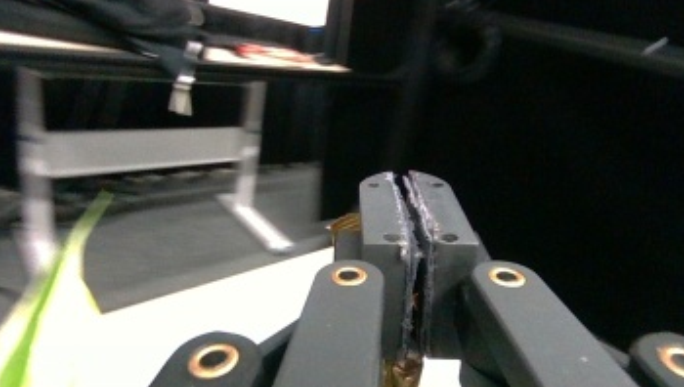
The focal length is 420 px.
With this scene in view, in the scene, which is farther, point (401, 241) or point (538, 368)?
point (401, 241)

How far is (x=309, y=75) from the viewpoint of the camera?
1261 mm

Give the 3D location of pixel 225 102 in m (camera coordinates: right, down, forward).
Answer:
(-0.492, -0.387, 1.811)

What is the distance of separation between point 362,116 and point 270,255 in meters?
0.65

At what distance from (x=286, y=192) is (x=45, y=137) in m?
1.10

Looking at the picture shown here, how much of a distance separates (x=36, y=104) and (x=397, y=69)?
1.14 metres

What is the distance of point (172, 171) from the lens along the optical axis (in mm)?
2131

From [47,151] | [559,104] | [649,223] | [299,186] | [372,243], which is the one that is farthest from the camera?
[299,186]

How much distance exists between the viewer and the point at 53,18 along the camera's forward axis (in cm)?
90.4

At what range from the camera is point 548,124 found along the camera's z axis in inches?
50.32

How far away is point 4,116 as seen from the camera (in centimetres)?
151.3

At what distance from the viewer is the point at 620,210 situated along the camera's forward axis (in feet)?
3.84

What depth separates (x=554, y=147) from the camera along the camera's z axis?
4.186 feet

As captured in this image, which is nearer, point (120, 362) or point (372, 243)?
point (372, 243)

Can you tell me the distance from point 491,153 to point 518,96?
0.21 metres

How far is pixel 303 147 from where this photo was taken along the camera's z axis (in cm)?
251.9

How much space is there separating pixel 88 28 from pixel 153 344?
82.1 cm

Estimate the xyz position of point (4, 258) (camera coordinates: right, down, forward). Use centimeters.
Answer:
(-106.5, 20.6, 138.6)

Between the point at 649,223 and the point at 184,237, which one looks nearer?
the point at 649,223

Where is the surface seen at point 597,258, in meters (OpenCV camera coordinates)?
(0.767, 0.197, 1.237)

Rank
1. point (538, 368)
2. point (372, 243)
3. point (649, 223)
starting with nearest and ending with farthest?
point (538, 368) → point (372, 243) → point (649, 223)

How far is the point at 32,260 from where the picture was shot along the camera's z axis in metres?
1.38

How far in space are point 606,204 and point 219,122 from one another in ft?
4.89
